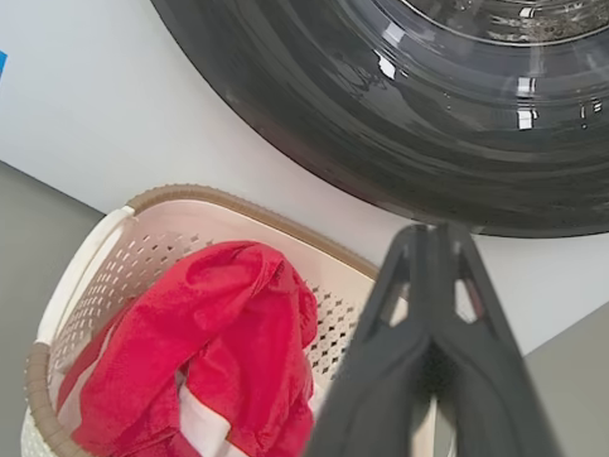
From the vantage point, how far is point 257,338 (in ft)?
1.634

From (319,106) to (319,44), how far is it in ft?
0.147

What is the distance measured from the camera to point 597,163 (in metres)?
0.411

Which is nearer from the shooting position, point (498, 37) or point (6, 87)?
point (498, 37)

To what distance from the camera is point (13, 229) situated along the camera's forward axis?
612 millimetres

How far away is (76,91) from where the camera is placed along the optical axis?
53.2cm

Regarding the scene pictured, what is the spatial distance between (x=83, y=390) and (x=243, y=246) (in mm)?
139

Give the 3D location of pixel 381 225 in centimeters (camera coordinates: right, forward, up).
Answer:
(6.9, 54.7, 0.1)

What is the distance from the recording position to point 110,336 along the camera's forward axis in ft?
1.584

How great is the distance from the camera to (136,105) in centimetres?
52.6

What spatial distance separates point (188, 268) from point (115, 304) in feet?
0.233

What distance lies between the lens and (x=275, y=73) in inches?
16.93

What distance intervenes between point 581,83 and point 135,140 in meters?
0.368

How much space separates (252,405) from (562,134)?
0.311m

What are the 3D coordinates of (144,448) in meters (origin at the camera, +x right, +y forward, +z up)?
(-0.108, 0.479, -0.154)

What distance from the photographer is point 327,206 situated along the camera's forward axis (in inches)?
21.63

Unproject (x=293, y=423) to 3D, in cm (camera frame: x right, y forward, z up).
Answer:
(-0.6, 53.2, -16.0)

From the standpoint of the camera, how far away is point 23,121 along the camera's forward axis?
0.571m

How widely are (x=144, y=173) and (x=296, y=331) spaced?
0.199 metres
